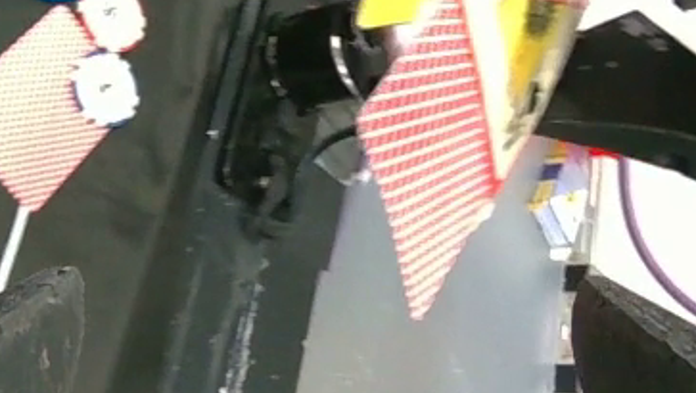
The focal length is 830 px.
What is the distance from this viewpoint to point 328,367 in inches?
21.88

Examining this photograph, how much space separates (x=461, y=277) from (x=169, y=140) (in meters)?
0.330

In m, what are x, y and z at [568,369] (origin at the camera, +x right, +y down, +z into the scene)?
(0.224, 0.175, 0.848)

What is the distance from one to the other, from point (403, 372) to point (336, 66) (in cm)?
25.6

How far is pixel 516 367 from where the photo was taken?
77.7 centimetres

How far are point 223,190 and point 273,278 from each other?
0.068 meters

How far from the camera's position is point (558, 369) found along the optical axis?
2.774 ft

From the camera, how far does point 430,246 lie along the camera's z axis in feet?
0.640

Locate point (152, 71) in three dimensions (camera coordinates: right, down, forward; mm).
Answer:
(-107, -68, 453)

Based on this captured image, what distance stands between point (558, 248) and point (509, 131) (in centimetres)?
68.0

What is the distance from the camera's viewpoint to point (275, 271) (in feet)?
1.707

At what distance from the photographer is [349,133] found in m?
0.569

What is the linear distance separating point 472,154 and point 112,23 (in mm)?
288

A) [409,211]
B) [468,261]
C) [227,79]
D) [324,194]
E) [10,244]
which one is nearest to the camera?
[409,211]

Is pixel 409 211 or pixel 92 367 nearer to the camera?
pixel 409 211

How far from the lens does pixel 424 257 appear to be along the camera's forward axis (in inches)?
7.62

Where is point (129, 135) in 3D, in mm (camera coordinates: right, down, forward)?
(-116, -33, 438)

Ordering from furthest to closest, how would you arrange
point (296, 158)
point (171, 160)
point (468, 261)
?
point (468, 261)
point (296, 158)
point (171, 160)

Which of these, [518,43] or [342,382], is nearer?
[518,43]

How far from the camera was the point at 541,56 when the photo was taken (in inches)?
8.87

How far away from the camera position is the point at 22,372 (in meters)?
0.121

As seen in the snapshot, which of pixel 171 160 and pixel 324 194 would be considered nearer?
pixel 171 160

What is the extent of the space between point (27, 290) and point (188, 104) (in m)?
0.349
